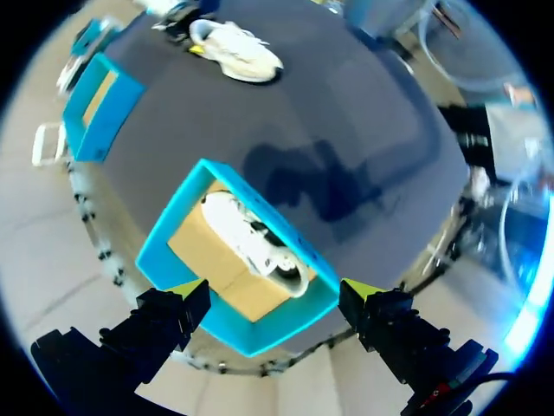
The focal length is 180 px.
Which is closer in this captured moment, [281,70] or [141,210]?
[281,70]

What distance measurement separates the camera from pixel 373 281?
46.8cm

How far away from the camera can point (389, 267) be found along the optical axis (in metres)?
0.46

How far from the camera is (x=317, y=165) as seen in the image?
415 millimetres

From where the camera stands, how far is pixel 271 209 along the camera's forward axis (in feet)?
1.31

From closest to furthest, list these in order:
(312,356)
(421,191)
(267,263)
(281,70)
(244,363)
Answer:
(267,263)
(281,70)
(421,191)
(312,356)
(244,363)

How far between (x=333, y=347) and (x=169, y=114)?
2003 mm

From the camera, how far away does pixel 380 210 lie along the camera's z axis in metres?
0.43

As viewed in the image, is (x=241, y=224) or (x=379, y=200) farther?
(x=379, y=200)

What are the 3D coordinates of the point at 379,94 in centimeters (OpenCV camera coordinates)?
(29.0, -32.9, 37.1)

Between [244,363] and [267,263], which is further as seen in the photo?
[244,363]

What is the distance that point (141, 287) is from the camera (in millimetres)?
1396

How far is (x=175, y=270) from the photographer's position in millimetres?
413

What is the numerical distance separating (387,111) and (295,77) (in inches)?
10.45

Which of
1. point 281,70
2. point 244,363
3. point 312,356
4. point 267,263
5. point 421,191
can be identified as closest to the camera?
point 267,263

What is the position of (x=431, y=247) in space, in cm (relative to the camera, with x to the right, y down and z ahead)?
(148.2, 33.4, 124.8)

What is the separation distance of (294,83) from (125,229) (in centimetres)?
177.4

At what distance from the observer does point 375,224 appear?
438 millimetres

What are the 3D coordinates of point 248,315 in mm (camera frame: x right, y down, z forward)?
(-83, 310, 487)

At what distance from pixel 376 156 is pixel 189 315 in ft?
1.61

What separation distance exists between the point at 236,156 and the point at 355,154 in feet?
0.95

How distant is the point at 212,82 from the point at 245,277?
0.53m

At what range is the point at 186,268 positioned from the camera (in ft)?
1.49
